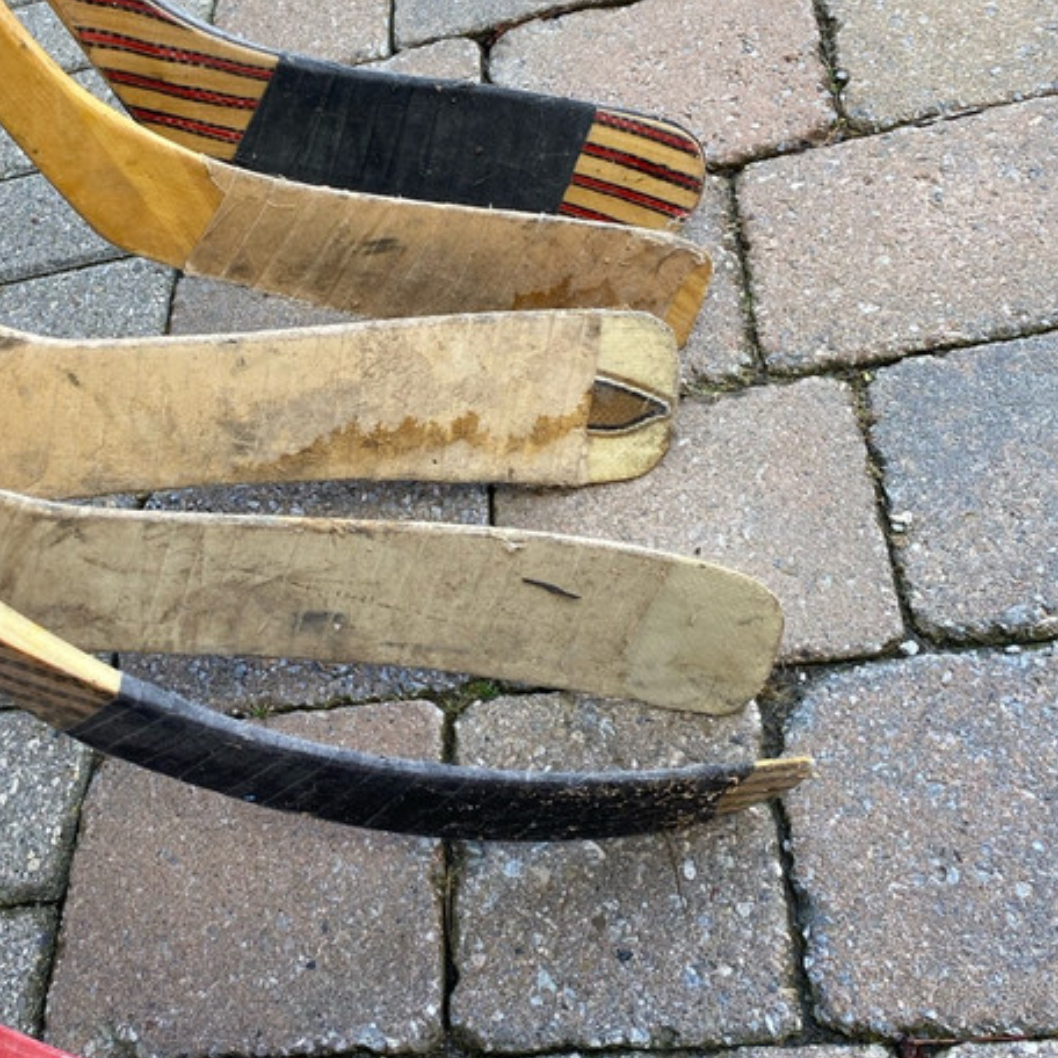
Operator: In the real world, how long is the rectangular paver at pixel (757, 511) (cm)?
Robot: 15.8 centimetres
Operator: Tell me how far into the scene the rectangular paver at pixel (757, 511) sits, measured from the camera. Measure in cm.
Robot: 76.2 centimetres
